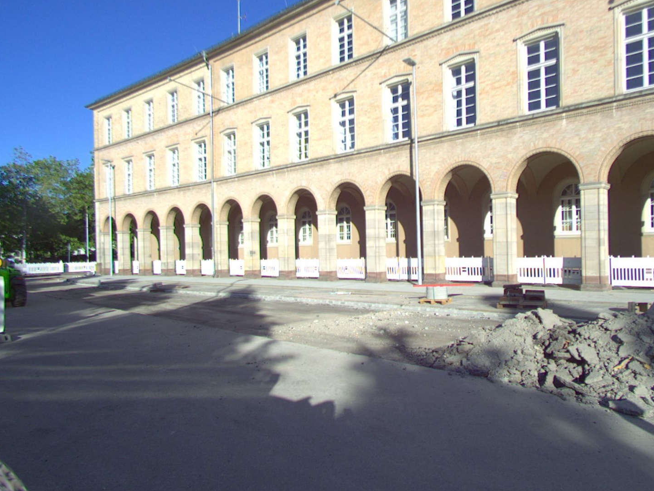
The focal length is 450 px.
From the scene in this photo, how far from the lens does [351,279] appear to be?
23.3 metres

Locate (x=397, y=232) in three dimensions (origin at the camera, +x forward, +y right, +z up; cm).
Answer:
(2321, 366, 66)

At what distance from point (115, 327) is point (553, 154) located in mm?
15925

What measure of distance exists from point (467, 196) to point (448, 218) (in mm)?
1373

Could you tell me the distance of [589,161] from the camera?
13983 millimetres

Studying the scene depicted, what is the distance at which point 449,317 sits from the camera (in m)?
11.9

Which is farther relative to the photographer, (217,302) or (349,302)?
(217,302)

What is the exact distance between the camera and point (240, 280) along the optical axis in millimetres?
25891

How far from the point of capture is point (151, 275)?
115 ft

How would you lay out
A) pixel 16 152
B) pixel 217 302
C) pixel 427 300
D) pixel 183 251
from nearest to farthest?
pixel 427 300
pixel 217 302
pixel 183 251
pixel 16 152

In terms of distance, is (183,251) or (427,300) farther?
(183,251)

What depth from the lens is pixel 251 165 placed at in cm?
2641

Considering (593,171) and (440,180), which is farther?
(440,180)

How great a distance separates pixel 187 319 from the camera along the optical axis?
41.9 feet

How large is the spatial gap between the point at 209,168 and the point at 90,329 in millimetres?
20376

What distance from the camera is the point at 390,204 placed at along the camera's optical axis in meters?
24.0

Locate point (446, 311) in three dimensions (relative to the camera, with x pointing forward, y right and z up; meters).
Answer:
(12.62, 3.39, -1.81)

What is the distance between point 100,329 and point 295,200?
15.5 metres

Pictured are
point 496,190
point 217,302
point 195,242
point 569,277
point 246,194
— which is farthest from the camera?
point 195,242

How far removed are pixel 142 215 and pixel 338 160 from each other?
751 inches

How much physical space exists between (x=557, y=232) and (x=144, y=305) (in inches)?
629

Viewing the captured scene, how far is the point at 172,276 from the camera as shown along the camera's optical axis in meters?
33.0

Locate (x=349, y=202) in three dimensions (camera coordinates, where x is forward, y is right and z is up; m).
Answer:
(25.41, 1.31, 2.33)
